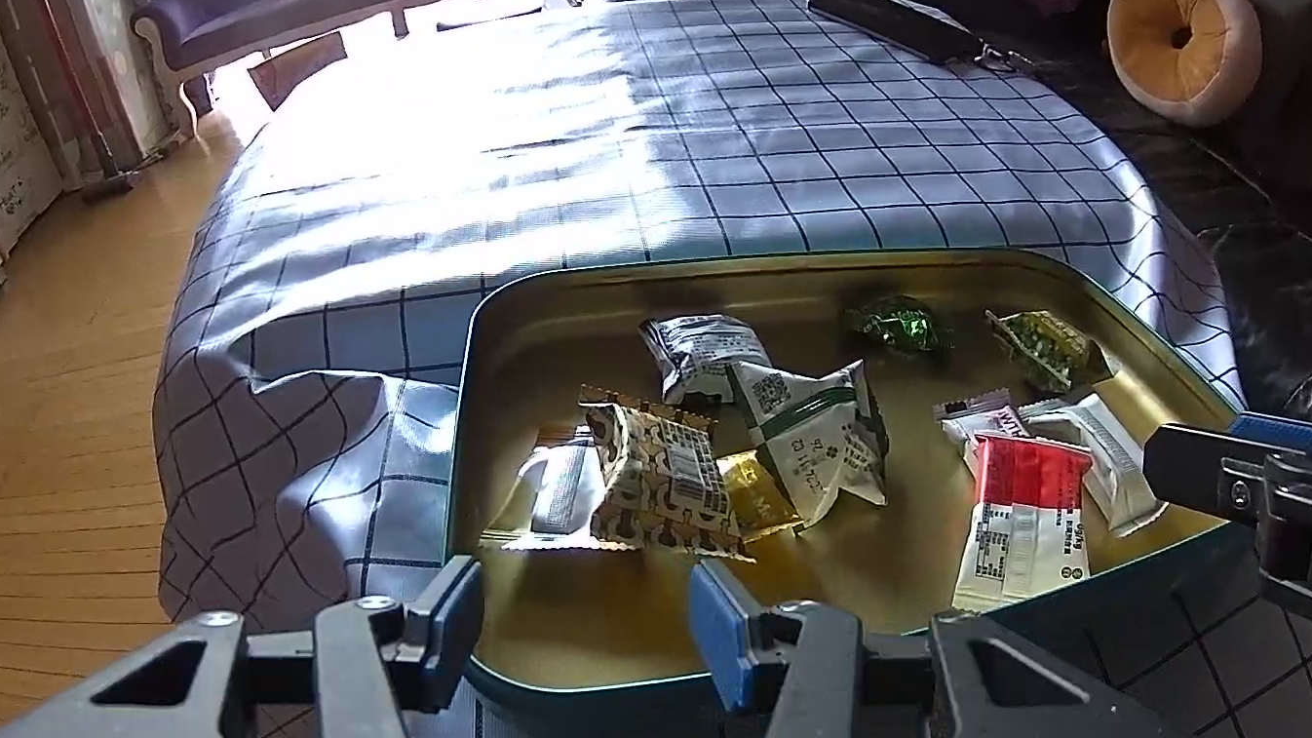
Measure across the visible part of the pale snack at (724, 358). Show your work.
True size ≈ 4.5 cm
Edge pixels: (657, 362), (766, 356)
Size in pixels = √((766 - 657)² + (362 - 356)²) = 109 px
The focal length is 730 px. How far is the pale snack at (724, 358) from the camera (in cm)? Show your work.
Distance = focal length × true size / size in pixels = 730 × 4.5 / 109 = 30.1 cm
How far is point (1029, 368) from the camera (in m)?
0.287
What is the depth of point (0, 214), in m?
1.874
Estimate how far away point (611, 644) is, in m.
0.222
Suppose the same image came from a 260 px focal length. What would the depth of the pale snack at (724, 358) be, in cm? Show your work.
Distance = focal length × true size / size in pixels = 260 × 4.5 / 109 = 10.7 cm
